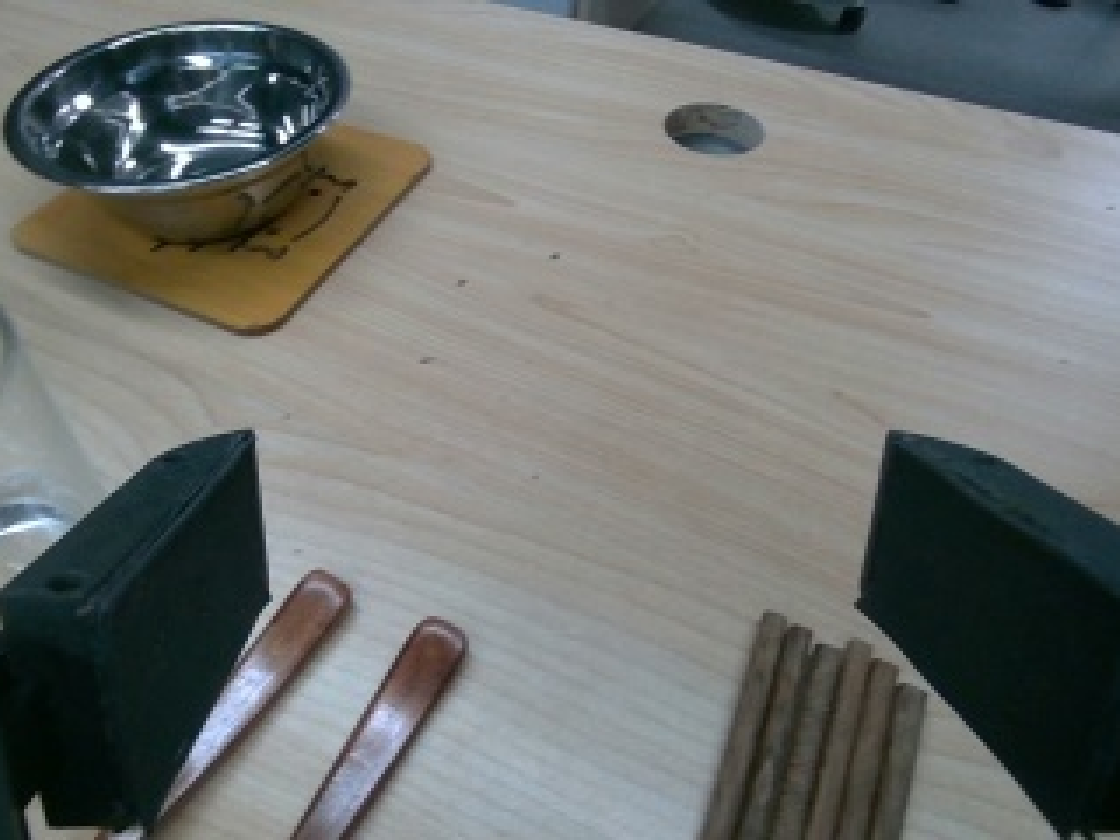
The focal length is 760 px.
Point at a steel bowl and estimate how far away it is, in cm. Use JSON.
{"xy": [173, 120], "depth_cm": 33.7}
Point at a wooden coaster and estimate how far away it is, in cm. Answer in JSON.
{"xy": [239, 281], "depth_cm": 30.2}
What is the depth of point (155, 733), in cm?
7.0
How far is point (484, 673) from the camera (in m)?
0.206
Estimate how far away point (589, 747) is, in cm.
19.3
